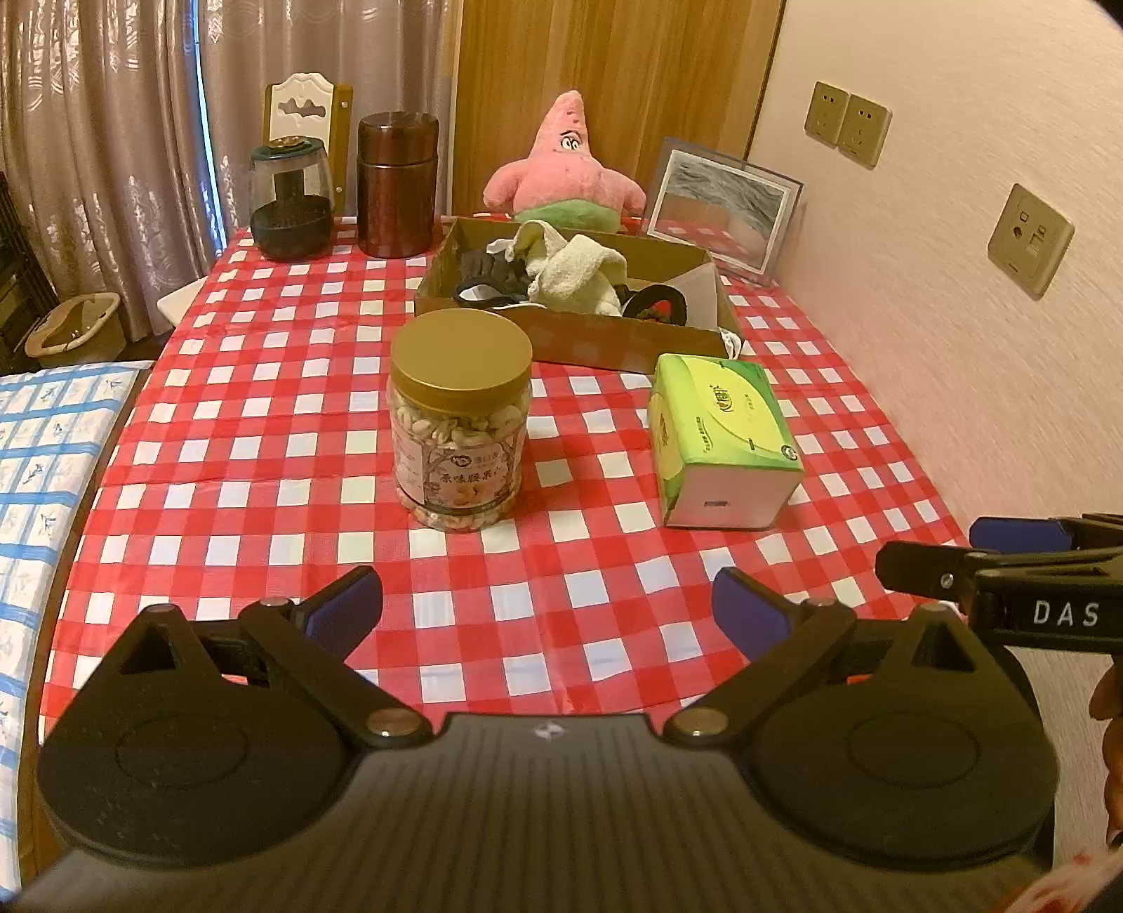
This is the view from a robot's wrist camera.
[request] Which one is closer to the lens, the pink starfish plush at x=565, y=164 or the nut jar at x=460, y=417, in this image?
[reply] nut jar
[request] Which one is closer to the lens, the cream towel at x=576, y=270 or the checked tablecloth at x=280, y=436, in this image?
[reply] checked tablecloth
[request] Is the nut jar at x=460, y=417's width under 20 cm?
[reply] Yes.
